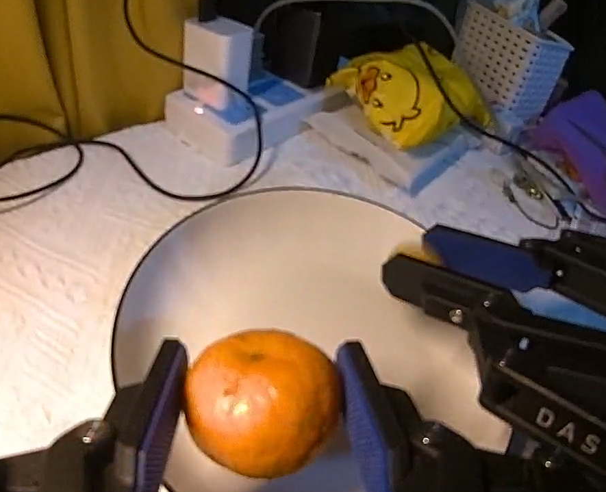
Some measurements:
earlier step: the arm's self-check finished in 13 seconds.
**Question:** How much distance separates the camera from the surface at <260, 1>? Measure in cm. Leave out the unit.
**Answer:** 32.5

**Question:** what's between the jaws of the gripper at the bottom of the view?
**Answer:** an orange citrus fruit

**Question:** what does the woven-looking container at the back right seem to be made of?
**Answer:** it looks like it's made of white plastic.

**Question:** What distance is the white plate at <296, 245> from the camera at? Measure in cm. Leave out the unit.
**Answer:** 21.9

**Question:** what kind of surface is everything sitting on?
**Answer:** a table with a white textured cloth

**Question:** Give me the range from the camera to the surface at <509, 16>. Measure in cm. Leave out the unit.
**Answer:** 32.2

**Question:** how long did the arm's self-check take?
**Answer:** the self-check took 13 seconds.

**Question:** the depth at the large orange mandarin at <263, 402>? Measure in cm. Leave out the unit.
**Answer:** 8.7

